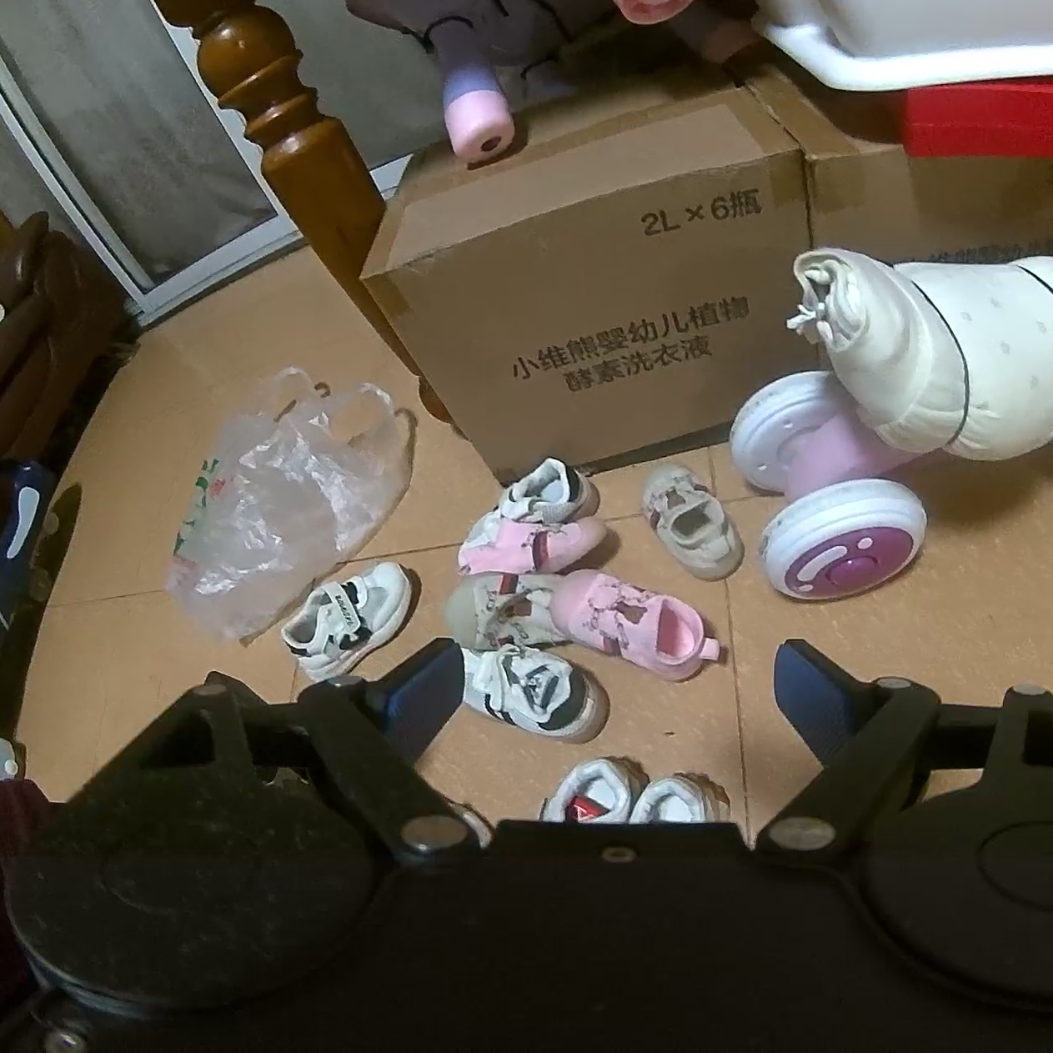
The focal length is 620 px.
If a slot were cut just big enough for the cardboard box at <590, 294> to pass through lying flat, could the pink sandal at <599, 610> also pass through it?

Yes.

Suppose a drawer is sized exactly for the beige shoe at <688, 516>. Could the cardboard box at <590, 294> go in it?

No.

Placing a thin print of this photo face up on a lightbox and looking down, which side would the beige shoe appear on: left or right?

Right.

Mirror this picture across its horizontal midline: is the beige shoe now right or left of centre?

Right.

